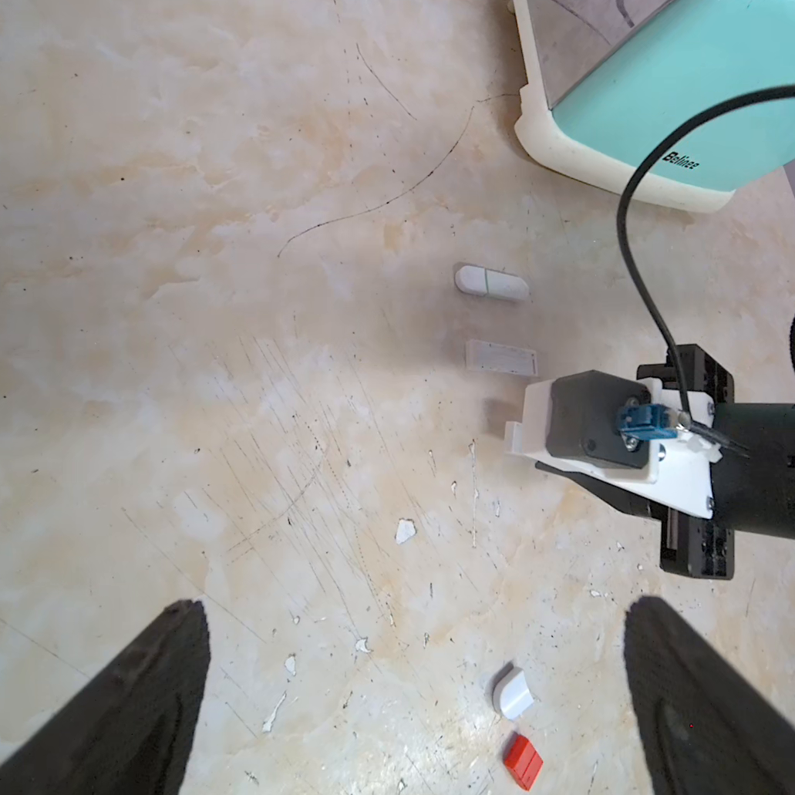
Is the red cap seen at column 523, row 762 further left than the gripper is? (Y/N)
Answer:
N
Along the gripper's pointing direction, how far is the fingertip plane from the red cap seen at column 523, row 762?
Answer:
8.7 cm
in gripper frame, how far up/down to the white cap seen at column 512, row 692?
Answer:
down 19.8 cm
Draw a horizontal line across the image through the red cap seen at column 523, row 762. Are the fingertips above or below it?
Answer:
above
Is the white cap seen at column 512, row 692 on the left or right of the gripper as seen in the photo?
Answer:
right
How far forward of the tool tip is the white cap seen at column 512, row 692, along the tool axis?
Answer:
10.7 cm
